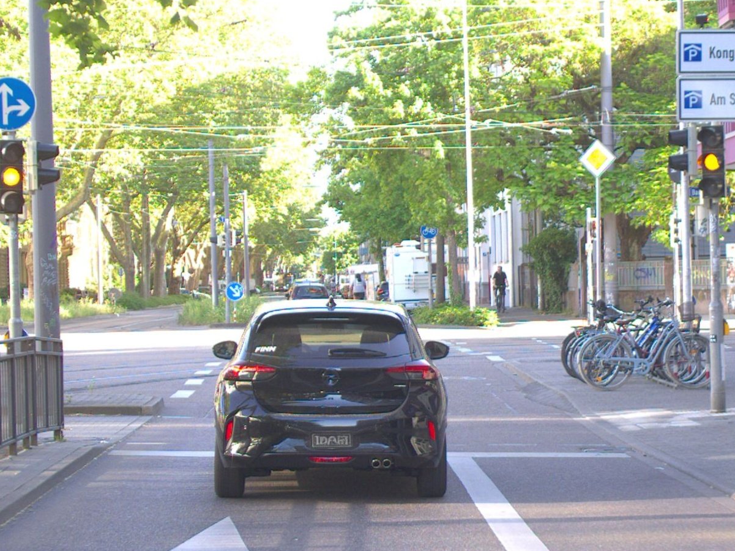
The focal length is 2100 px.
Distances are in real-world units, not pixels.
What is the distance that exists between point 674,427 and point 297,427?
871 centimetres

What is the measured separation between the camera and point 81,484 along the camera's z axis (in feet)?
53.9

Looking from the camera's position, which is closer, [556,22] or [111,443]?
[111,443]

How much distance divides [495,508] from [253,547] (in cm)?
270

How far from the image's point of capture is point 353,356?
571 inches

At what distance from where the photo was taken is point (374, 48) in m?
67.5

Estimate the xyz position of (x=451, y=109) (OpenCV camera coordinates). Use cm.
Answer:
(267, -523, 6670)

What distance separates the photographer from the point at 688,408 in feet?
79.8

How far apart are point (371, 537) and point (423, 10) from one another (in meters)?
54.9

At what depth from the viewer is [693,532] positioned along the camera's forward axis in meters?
13.4

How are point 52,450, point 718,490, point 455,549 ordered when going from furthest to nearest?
point 52,450
point 718,490
point 455,549

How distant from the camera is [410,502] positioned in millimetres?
15413

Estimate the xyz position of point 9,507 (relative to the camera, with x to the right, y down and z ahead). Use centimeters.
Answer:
(-238, 153, 1394)

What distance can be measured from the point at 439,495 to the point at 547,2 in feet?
173

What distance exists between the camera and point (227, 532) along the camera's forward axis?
1342 cm

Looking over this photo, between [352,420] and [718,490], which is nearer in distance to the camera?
[352,420]

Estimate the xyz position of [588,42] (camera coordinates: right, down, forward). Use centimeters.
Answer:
(704, -739, 6682)

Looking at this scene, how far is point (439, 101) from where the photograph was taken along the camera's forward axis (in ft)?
219

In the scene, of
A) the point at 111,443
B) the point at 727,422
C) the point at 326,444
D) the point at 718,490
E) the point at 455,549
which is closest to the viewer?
the point at 455,549

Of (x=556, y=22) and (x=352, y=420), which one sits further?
(x=556, y=22)

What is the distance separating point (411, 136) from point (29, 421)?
49900mm

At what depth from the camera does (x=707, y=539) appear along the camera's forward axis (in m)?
13.1

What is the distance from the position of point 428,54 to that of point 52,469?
169 ft
